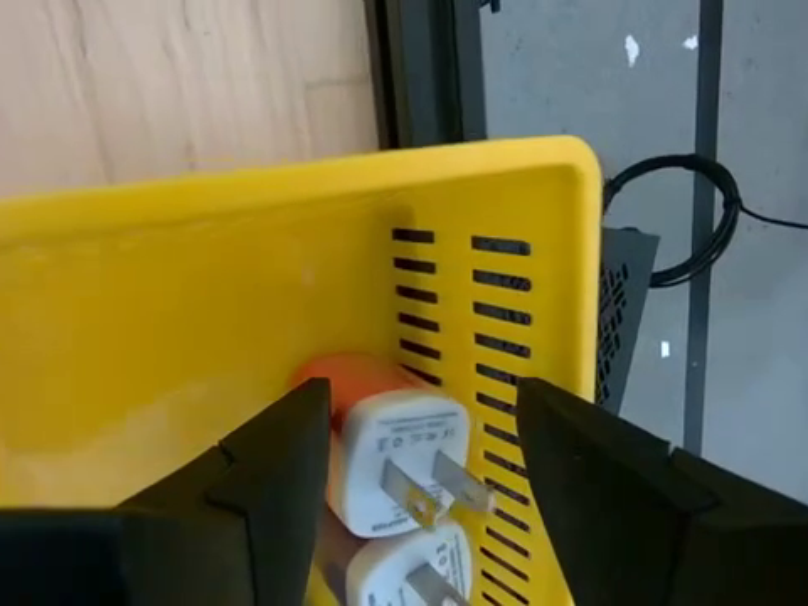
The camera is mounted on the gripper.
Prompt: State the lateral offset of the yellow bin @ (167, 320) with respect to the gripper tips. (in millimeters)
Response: Roughly 57 millimeters left for the yellow bin @ (167, 320).

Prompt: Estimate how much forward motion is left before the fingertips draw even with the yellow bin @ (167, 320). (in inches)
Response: Around 0.7 inches forward.

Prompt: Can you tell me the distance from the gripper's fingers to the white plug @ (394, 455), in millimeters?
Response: About 14 millimeters.

